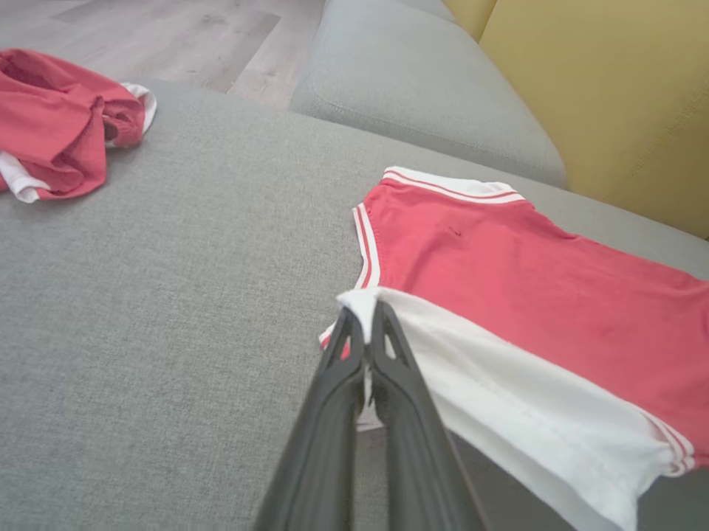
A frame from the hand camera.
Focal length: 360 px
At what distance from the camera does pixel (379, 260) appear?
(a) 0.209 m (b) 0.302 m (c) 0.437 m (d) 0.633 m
b
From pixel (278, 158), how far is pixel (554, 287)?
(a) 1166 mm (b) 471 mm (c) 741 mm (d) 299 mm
d
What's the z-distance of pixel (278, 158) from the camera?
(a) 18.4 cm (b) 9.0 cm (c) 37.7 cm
c
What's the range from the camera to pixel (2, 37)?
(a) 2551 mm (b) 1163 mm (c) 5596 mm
b
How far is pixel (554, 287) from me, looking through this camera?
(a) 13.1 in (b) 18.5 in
a
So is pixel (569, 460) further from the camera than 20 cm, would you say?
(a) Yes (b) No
b
